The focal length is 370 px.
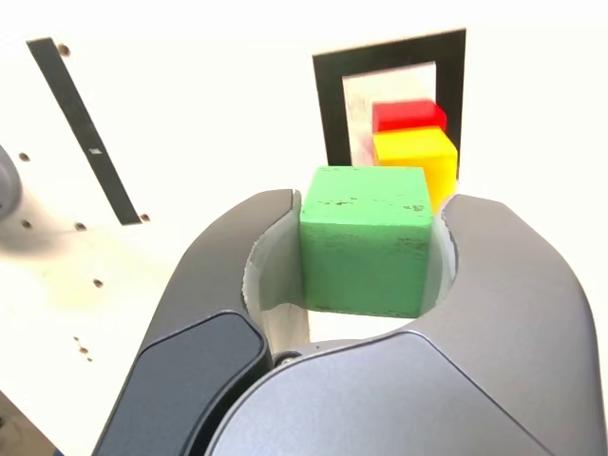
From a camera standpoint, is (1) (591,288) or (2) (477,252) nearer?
(2) (477,252)

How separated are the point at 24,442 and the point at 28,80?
1.944 m

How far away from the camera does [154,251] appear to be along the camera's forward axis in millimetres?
333

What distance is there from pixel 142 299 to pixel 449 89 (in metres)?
0.327

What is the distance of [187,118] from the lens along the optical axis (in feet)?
0.865

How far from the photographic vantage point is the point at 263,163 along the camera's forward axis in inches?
10.90

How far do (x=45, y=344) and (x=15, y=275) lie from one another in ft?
0.333

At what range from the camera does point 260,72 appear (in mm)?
242

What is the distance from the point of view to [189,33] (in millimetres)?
233

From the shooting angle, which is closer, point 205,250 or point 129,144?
point 205,250

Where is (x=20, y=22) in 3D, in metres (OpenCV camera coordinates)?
(-0.184, -0.135, 0.241)

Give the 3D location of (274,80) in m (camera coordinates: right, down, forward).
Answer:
(-0.018, -0.098, 0.244)

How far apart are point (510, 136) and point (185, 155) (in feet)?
0.759

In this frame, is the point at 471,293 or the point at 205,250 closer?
the point at 471,293

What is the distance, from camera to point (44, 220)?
325mm

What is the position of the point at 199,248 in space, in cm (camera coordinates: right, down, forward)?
(-2.5, 0.5, 9.1)

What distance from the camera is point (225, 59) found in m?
0.240

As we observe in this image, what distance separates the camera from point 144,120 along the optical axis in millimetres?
268

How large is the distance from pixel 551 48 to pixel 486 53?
0.037 m

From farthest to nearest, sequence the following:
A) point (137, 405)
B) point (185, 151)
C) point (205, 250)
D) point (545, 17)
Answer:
point (185, 151) > point (545, 17) > point (205, 250) > point (137, 405)

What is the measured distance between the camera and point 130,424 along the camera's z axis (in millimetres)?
58

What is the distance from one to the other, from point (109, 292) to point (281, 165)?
225 mm

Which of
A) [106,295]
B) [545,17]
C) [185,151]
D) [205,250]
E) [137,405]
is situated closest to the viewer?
[137,405]
